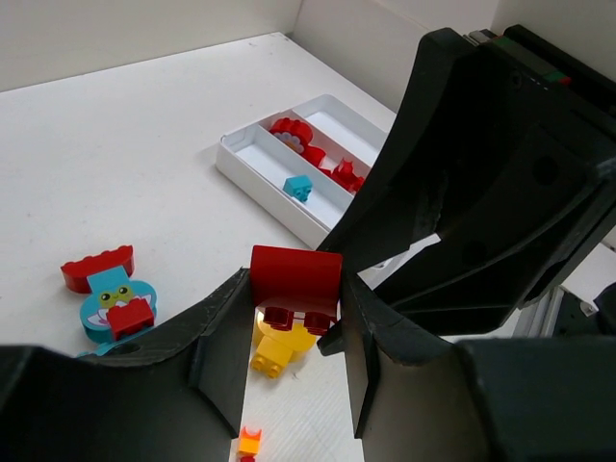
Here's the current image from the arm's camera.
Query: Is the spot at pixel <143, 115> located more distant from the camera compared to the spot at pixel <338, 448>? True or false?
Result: True.
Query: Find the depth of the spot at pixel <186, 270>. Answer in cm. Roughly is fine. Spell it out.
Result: Forty-one centimetres.
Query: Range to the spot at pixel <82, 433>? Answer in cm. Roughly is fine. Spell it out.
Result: Four centimetres.
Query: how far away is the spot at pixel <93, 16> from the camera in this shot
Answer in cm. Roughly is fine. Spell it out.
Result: Fifty centimetres.
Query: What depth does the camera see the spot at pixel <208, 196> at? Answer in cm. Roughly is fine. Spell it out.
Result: Forty-eight centimetres.
